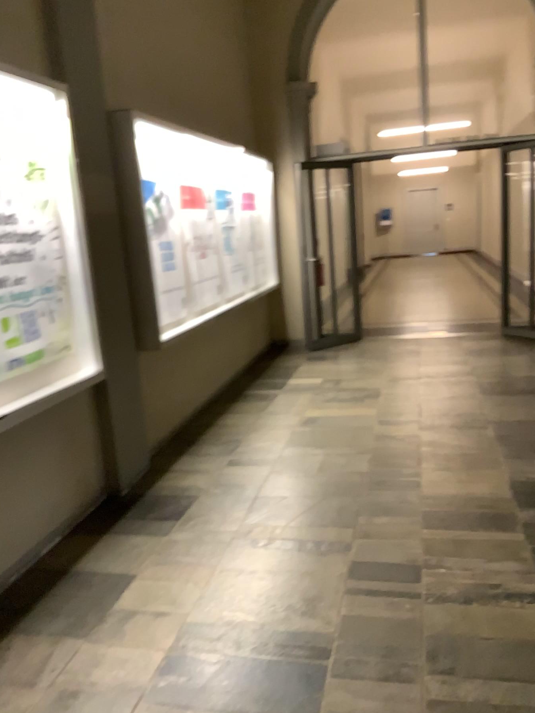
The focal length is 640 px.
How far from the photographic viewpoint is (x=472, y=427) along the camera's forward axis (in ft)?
14.5

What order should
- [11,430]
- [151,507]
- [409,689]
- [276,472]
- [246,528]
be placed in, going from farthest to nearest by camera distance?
[276,472], [151,507], [246,528], [11,430], [409,689]

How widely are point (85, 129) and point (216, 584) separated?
7.84 ft

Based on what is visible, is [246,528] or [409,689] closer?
[409,689]

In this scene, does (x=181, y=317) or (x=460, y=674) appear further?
(x=181, y=317)

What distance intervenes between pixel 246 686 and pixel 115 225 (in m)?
2.75

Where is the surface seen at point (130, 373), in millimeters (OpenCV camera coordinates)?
(-838, 106, 3898)

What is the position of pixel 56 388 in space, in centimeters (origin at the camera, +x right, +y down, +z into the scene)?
(-98, 15, 297)

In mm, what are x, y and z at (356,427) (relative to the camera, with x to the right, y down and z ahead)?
(649, 516, 4642)

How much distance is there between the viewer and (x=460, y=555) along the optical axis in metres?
2.78

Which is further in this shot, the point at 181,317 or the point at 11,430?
the point at 181,317

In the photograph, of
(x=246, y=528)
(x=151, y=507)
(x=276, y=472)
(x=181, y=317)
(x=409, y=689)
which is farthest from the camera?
(x=181, y=317)

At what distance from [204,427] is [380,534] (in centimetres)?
220

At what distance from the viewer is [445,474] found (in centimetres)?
366

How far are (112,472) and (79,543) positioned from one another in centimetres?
59

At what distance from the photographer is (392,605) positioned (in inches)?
96.9

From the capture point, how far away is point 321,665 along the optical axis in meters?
2.16

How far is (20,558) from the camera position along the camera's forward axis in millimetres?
2890

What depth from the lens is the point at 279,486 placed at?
12.1 ft

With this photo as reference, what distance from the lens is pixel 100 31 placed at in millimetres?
3884

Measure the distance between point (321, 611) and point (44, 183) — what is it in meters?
2.31

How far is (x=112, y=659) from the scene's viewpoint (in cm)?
227

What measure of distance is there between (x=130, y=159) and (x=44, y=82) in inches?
37.0
